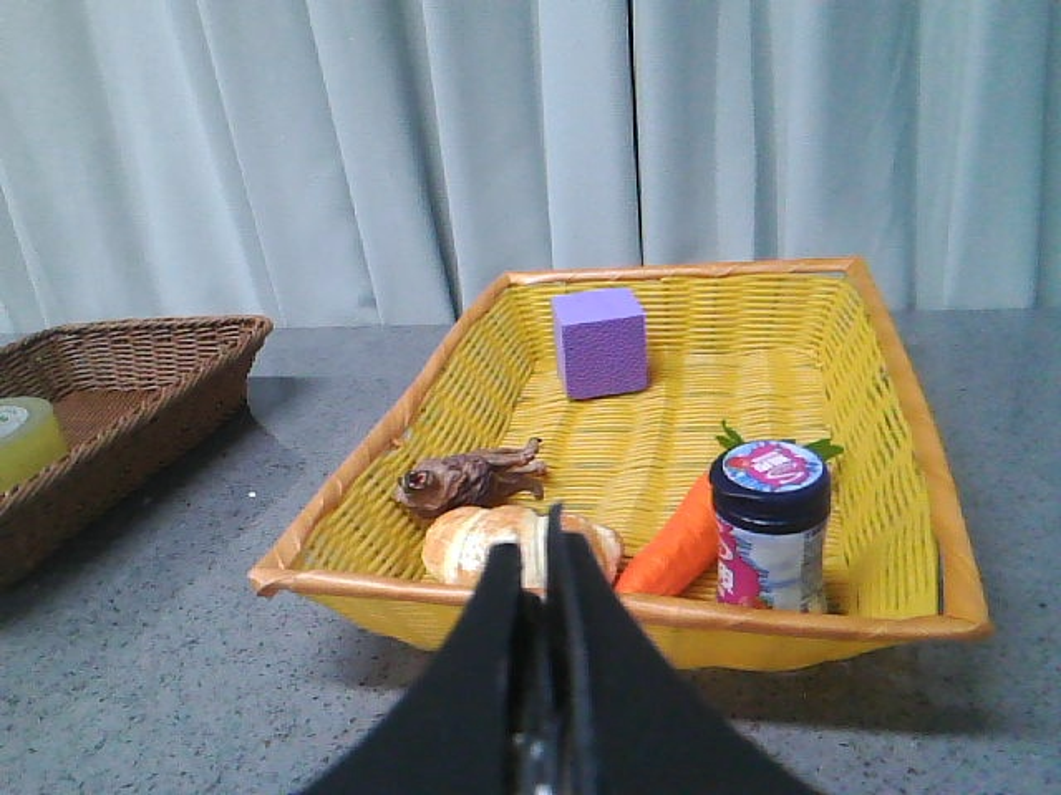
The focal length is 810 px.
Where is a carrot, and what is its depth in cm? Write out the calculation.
Position in the image: (682, 540)
Edge pixels: (660, 530), (709, 570)
Size in the image = sqrt((709 - 660)**2 + (570 - 530)**2) = 63 px
True size ~ 2.9 cm
Depth = focal length * true size / size in the image = 810 * 2.9 / 63 = 37.3 cm
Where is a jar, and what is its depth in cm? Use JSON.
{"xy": [766, 522], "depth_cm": 32.9}
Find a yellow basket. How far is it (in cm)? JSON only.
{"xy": [794, 620], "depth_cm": 29.6}
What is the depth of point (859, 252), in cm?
73.1
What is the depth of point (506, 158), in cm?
76.9
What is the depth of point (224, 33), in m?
0.759
